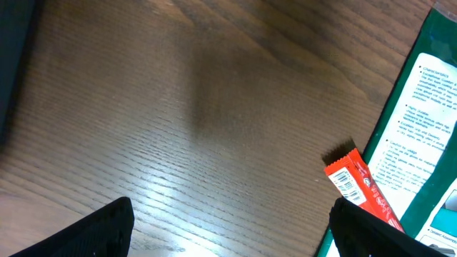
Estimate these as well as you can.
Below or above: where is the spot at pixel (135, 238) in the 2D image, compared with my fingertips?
The spot at pixel (135, 238) appears below the fingertips in the 2D image.
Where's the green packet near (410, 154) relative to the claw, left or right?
Right, no doubt.
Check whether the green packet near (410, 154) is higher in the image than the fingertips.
Yes.
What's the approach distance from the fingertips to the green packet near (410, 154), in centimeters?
It's 9.5 centimeters.
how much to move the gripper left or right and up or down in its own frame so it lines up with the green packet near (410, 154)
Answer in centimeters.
Move 15.3 centimeters right and 3.3 centimeters down.
